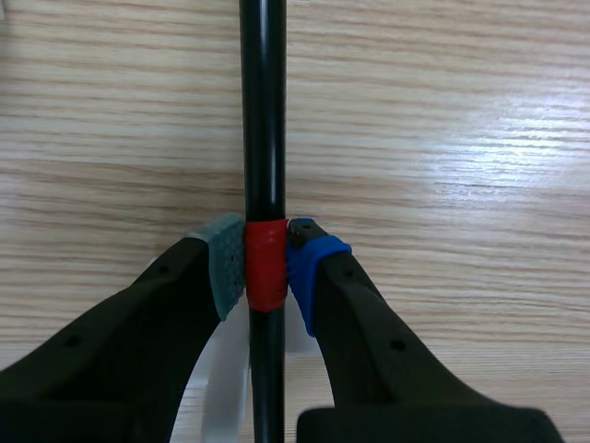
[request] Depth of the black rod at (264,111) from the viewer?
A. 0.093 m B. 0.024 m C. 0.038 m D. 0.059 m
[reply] A
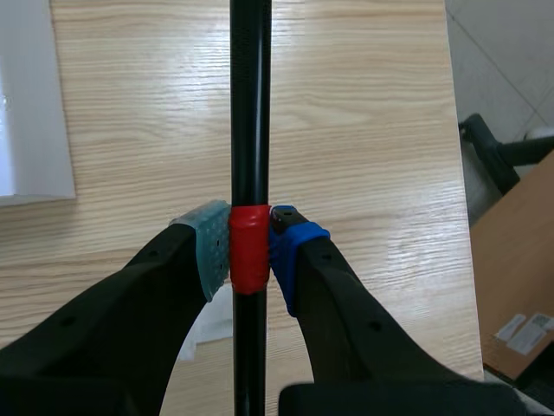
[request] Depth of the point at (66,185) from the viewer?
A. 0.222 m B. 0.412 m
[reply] A
